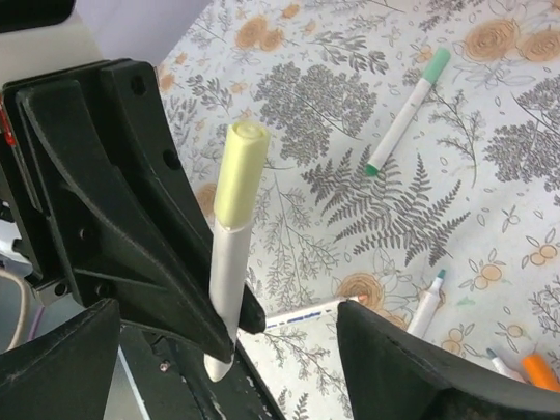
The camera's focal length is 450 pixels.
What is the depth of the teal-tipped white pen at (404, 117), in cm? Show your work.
Real size ≈ 12.4 cm
Edge pixels: (368, 175), (446, 50)
Apparent size = √((446 - 368)² + (175 - 50)²) = 147 px
Depth = focal length × real size / apparent size = 450 × 12.4 / 147 = 38.0 cm
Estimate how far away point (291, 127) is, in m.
0.467
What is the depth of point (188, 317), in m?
0.175
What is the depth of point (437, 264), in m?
0.341
